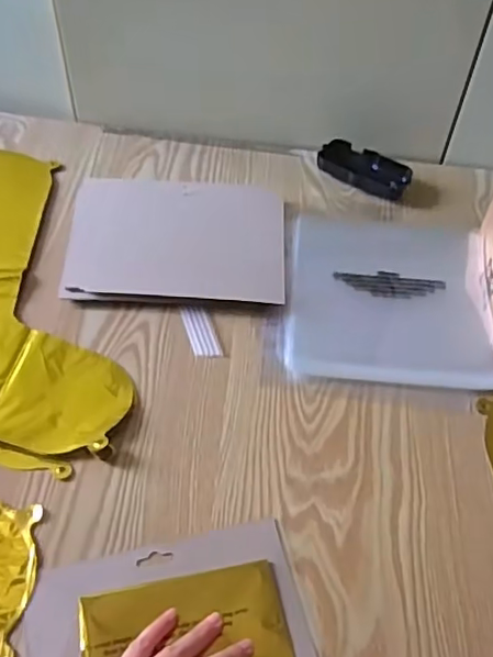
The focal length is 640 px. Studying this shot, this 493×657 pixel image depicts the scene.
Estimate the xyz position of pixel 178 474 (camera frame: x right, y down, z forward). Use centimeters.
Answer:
(-5.7, 12.3, 52.0)

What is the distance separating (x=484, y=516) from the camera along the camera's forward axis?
507 millimetres

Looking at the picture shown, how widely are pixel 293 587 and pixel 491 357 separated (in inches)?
11.93

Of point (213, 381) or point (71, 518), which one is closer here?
point (71, 518)

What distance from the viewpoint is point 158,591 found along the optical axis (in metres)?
0.444

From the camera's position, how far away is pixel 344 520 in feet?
1.640

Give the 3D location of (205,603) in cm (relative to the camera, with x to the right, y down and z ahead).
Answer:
(-3.0, 20.2, 44.5)

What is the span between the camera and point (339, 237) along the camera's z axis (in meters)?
0.706

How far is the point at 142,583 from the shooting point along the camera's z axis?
44.6cm

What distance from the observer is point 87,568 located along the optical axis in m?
0.461

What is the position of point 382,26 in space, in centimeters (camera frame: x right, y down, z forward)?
(15.6, -33.7, 77.2)

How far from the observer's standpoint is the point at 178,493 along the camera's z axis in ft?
1.665

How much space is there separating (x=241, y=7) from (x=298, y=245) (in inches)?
10.77

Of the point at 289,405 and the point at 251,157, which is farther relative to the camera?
the point at 251,157

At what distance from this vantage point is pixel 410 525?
1.639 feet

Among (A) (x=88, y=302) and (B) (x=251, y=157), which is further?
(B) (x=251, y=157)

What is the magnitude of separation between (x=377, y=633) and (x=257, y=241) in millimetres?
413

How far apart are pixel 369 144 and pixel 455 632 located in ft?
1.984

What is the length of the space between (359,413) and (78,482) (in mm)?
251

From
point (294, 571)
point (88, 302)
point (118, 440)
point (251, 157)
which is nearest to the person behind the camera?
point (294, 571)

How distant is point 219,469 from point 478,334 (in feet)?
0.988

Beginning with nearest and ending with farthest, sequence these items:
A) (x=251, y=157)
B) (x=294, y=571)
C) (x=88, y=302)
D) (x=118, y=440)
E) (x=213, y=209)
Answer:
(x=294, y=571), (x=118, y=440), (x=88, y=302), (x=213, y=209), (x=251, y=157)

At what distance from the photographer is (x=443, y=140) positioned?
831 mm
